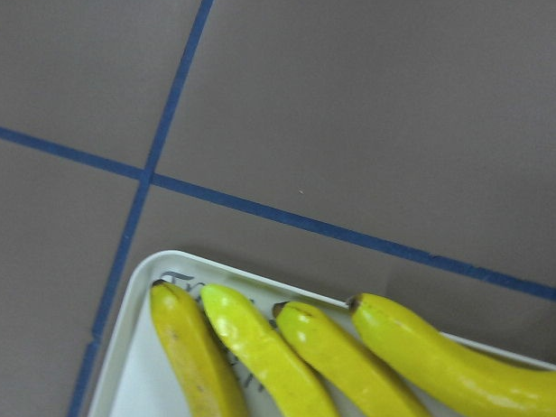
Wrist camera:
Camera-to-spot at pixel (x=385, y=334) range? 0.262 m
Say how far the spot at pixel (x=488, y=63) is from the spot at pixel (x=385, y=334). 0.232 m
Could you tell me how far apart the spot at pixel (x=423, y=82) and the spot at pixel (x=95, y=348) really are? 0.339 m
